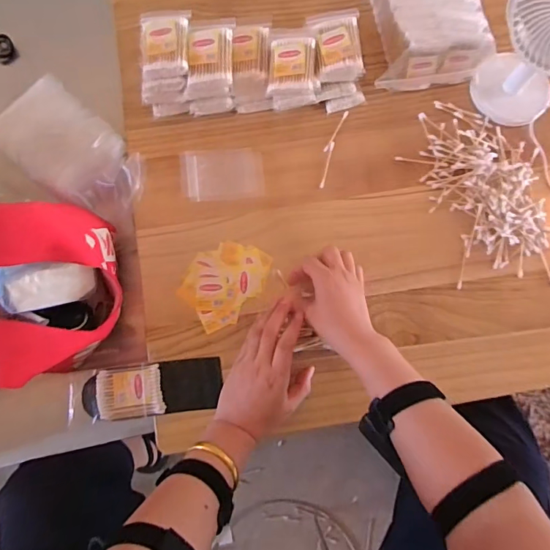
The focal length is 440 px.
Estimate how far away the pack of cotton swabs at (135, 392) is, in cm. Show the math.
Edges: (96, 397), (161, 389)
Physical span ≈ 8.1 cm
Span in pixels = √((161 − 96)² + (397 − 389)²) = 65 px
Distance = focal length × physical span ÷ span in pixels = 440 × 8.1 ÷ 65 = 54.8 cm
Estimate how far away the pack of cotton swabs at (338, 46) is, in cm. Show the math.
Edges: (332, 12), (339, 82)
Physical span ≈ 9.2 cm
Span in pixels = √((339 − 332)² + (82 − 12)²) = 70 px
Distance = focal length × physical span ÷ span in pixels = 440 × 9.2 ÷ 70 = 57.8 cm
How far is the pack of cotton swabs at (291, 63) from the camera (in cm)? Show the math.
Edges: (291, 29), (291, 95)
Physical span ≈ 8.5 cm
Span in pixels = 95 − 29 = 66 px
Distance = focal length × physical span ÷ span in pixels = 440 × 8.5 ÷ 66 = 56.7 cm
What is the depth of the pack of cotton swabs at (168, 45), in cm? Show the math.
Edges: (164, 12), (164, 79)
Physical span ≈ 8.5 cm
Span in pixels = 79 − 12 = 67 px
Distance = focal length × physical span ÷ span in pixels = 440 × 8.5 ÷ 67 = 55.8 cm
